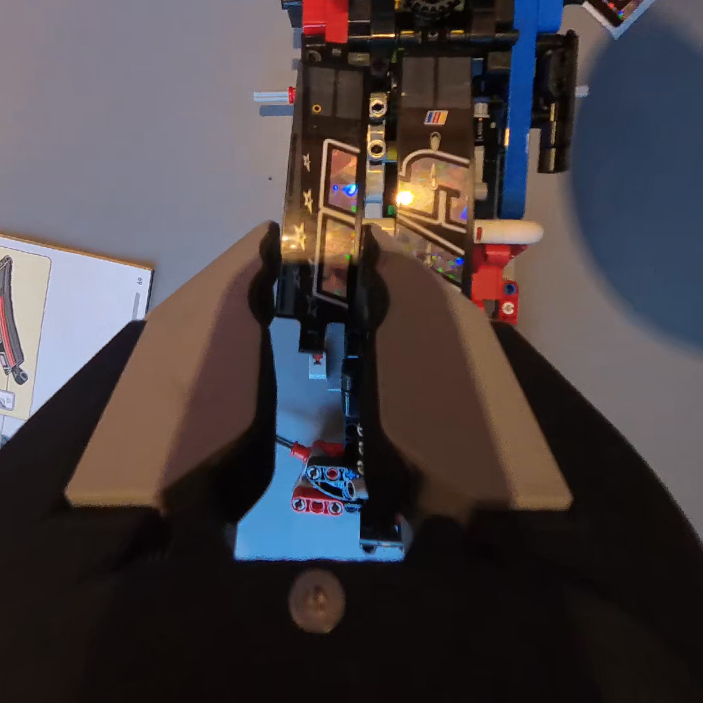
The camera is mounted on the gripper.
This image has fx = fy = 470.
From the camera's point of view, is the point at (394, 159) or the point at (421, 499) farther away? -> the point at (394, 159)
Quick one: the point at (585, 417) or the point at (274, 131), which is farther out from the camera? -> the point at (274, 131)
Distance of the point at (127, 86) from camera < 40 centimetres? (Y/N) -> Y
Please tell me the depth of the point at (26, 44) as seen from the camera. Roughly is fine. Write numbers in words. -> nineteen centimetres
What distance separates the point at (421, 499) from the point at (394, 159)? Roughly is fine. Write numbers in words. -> twelve centimetres
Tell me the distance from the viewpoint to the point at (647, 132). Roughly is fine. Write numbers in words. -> twenty centimetres
